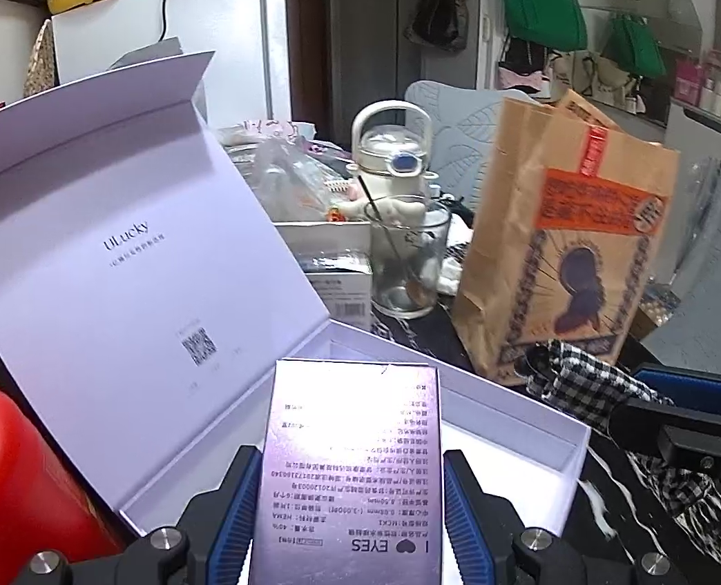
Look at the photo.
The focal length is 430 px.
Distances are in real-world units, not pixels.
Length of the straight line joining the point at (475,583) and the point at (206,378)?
22.6 cm
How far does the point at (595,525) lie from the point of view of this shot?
24.1 cm
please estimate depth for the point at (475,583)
7.0 cm
